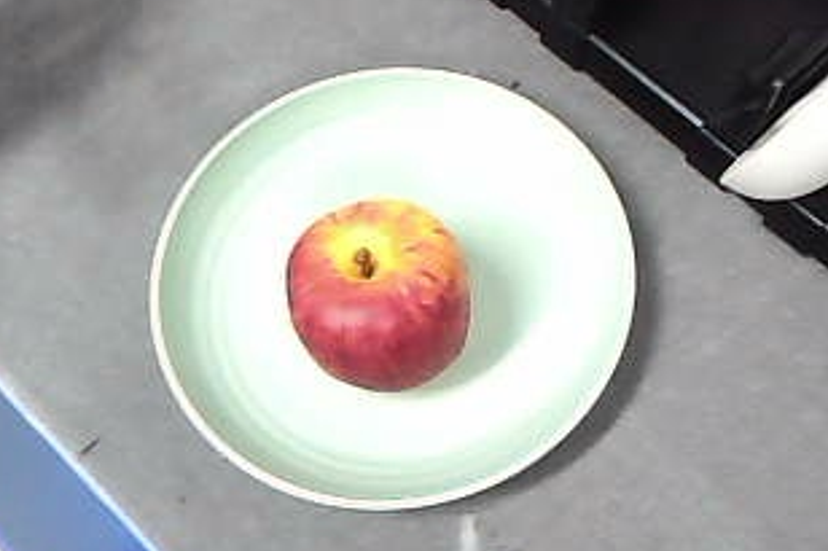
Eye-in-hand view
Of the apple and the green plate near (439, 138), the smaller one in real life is the apple.
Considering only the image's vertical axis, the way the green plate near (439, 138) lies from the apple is up.
